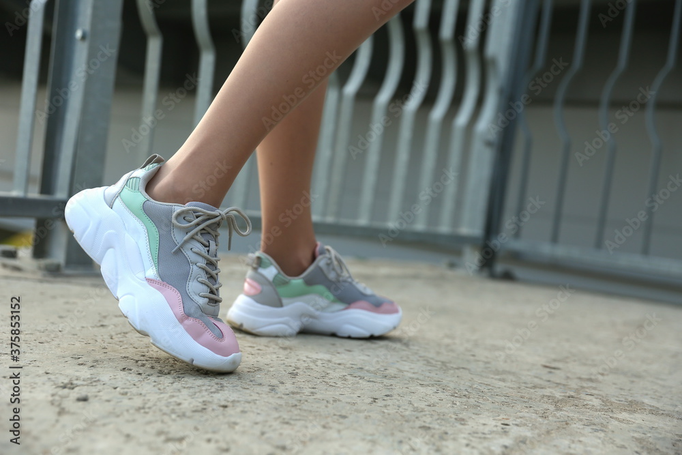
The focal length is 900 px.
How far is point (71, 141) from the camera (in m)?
1.492
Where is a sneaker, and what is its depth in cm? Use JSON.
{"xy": [161, 265], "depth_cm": 97.0}
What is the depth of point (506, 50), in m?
2.315
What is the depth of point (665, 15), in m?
2.659
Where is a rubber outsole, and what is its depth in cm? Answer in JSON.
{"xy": [133, 281], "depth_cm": 96.4}
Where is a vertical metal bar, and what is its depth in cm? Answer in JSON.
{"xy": [380, 114], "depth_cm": 207.8}
